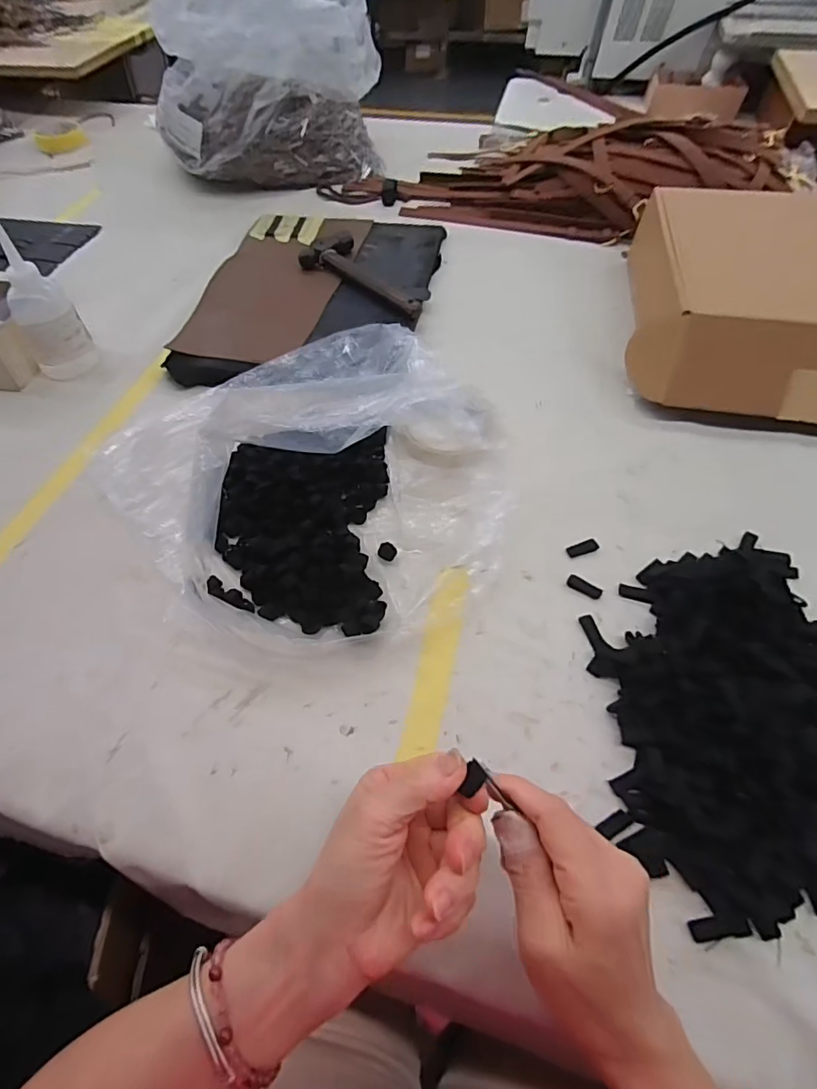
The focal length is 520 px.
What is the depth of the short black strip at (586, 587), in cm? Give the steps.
Opposite edges: (567, 578), (601, 596)
Physical size ≈ 3.0 cm
Apparent size = sqrt((601 - 567)^2 + (596 - 578)^2) = 38 px
Distance = focal length * physical size / apparent size = 520 * 3.0 / 38 = 41.1 cm
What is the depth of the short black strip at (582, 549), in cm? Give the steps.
Opposite edges: (567, 555), (598, 543)
Physical size ≈ 2.7 cm
Apparent size = sqrt((598 - 567)^2 + (555 - 543)^2) = 33 px
Distance = focal length * physical size / apparent size = 520 * 2.7 / 33 = 42.5 cm
